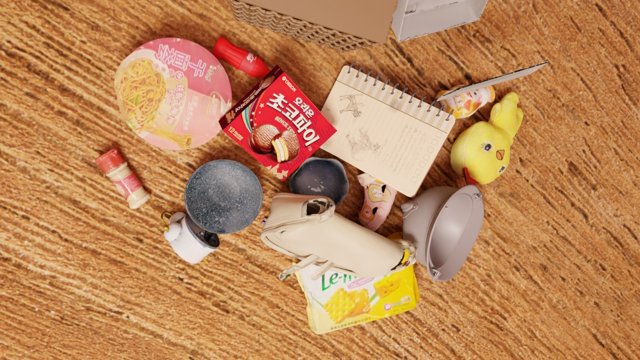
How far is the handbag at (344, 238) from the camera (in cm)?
77.8
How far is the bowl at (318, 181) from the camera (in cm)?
85.8
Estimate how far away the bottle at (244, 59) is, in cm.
79.5
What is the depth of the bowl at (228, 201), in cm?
83.2
